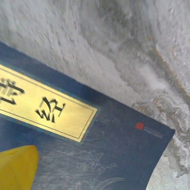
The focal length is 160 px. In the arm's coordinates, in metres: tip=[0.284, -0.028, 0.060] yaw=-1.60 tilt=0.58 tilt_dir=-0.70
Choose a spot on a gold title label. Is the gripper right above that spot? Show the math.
Gold title label: at (34, 105)
Spot straight below the gripper: (97, 138)
Gap right in the image ≈ -0.046 m
Gap up in the image ≈ 0.028 m
Image right, in the arm's axes = (cos(yaw), sin(yaw)) = (cos(-1.60), sin(-1.60)) = (-0.029, -1.000)
Image up, in the arm's axes = (-sin(yaw), cos(yaw)) = (1.000, -0.029)
Move = gap right × image right + gap up × image up = -0.046 × (-0.029, -1.000) + 0.028 × (1.000, -0.029) = (0.029, 0.045) m
New position = tip + move = (0.284, -0.028) + (0.029, 0.045) = (0.313, 0.017) m
Length of the move = √(0.029² + 0.045²) = 0.054 m
Lined up (within 0.02 m)? 0.054 ≥ 0.02, so no
